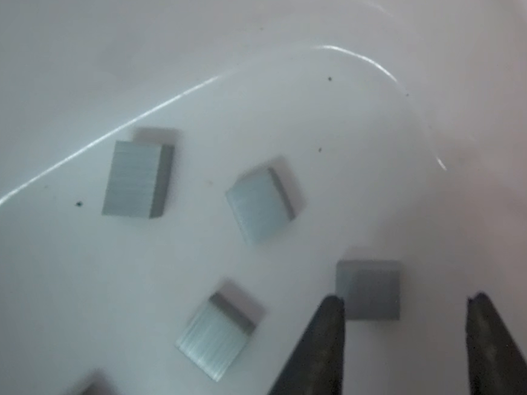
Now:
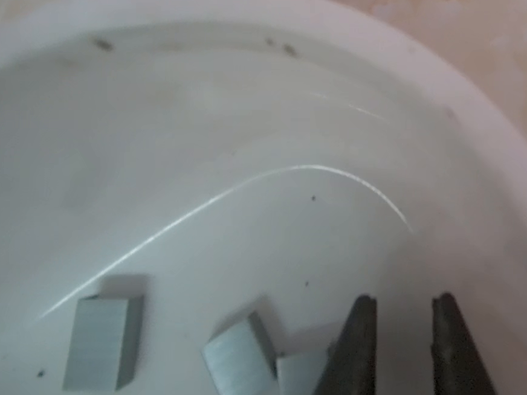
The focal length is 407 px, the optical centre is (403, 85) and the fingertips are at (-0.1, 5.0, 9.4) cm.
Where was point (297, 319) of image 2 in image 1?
[310, 182]
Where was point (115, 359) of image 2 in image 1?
[149, 192]
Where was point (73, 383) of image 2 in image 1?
[111, 209]
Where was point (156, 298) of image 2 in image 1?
[184, 150]
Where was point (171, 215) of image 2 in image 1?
[197, 80]
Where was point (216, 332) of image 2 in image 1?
[238, 181]
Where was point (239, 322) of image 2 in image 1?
[259, 173]
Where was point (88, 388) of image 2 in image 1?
[125, 214]
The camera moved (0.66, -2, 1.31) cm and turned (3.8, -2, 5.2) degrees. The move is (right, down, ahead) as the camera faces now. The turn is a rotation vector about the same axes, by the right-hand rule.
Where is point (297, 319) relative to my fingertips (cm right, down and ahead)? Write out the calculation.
Match in image 1: (310, 182)
Lens distortion: small
Without the rotation = (310, 182) rotated by (-3.8, 2, -5.2) degrees = (334, 218)
Parallax in y = 218 - 319 = -101 px
Pixels from centre = 218 - 85 = 133 px
Depth = (focal length * move down - pixels from centre * move ahead) / parallax = (407 * (-2) - 133 * 1.31) / (-101) = (-814 - 174.23) / (-101) = -988.23 / (-101) = 9.8 cm
Right of the camera ~ -2.6 cm
Down from the camera ~ 5.3 cm
From the fingertips = (right, down, depth) - fingertips = (-2.6, 5.3, 9.8) - (-0.1, 5.0, 9.4) = (-2.5, 0.3, 0.4) cm
Would closing now pinch that exact spot? maybe
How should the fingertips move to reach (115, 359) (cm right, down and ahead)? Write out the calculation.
Match in image 1: (149, 192)
Lens distortion: small
Without the rotation = (149, 192) rotated by (-3.8, 2, -5.2) degrees = (175, 241)
Parallax in y = 241 - 359 = -118 px
Pixels from centre = 241 - 85 = 156 px
Depth = (focal length * move down - pixels from centre * move ahead) / parallax = (407 * (-2) - 156 * 1.31) / (-118) = (-814 - 204.36) / (-118) = -1018.36 / (-118) = 8.6 cm
Right of the camera ~ -6.1 cm
Down from the camera ~ 5.5 cm
From the fingertips = (right, down, depth) - fingertips = (-6.1, 5.5, 8.6) - (-0.1, 5.0, 9.4) = (-6.0, 0.5, -0.8) cm
Would closing now pinch that exact spot? no
